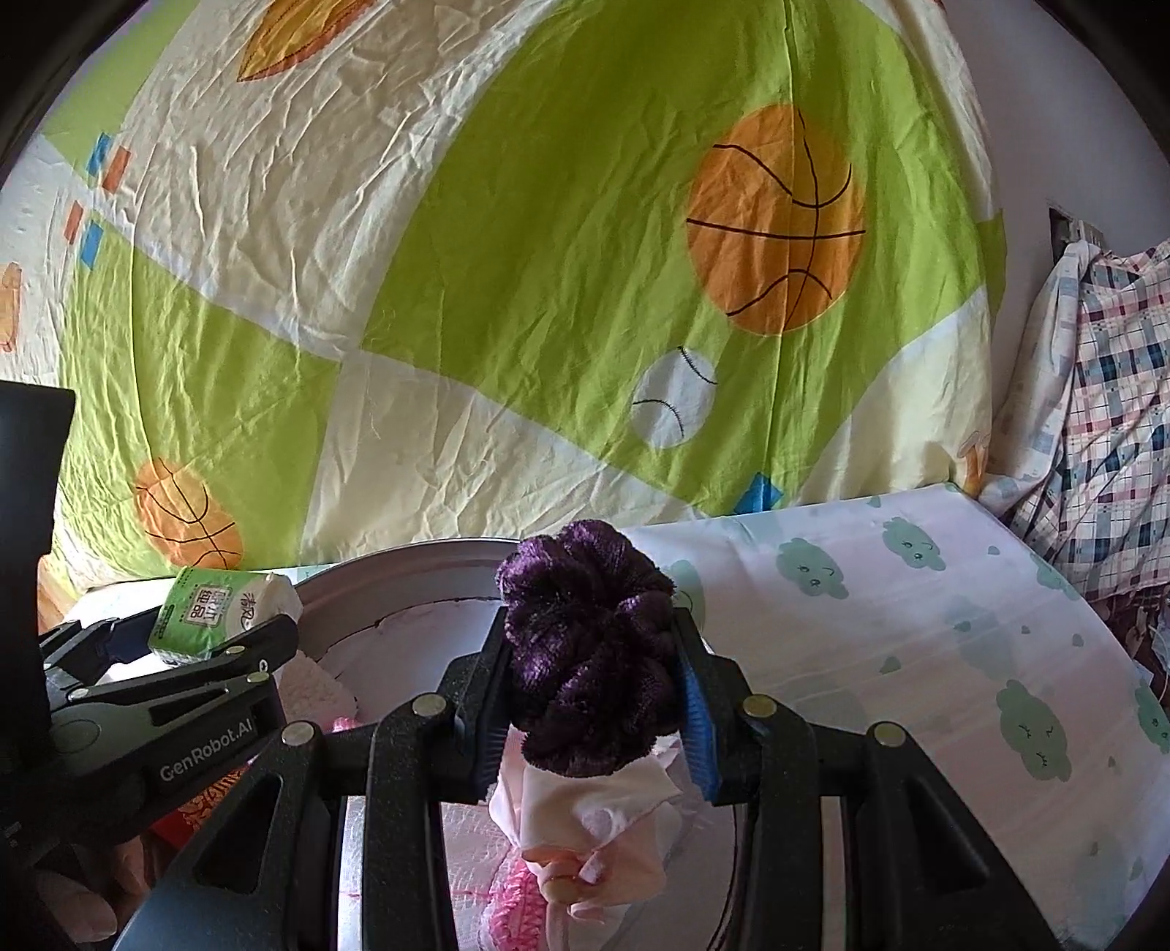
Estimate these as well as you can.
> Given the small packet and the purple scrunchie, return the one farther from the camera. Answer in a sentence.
I'd go with the small packet.
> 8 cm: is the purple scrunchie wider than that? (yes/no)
no
